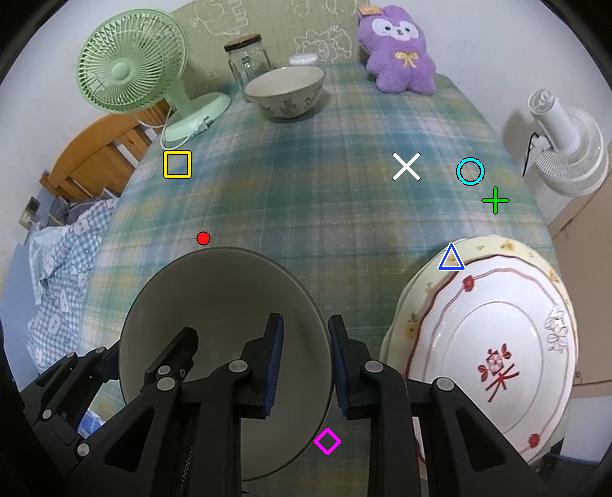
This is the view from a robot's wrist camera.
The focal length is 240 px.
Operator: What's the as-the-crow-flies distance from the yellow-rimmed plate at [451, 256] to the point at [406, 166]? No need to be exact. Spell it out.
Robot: Fourteen centimetres
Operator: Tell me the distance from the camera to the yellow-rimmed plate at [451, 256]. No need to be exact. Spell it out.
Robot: Sixteen centimetres
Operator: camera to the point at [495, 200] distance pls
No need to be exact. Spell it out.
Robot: Twenty-one centimetres
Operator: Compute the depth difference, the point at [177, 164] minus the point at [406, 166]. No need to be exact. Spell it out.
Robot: Ten centimetres
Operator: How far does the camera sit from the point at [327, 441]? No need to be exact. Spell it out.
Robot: Fifteen centimetres
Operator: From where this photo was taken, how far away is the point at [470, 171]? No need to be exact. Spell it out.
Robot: Twenty-three centimetres
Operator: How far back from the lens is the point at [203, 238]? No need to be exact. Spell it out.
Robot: Twenty-six centimetres
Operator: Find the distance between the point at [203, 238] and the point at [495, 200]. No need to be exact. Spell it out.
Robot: Thirty-six centimetres
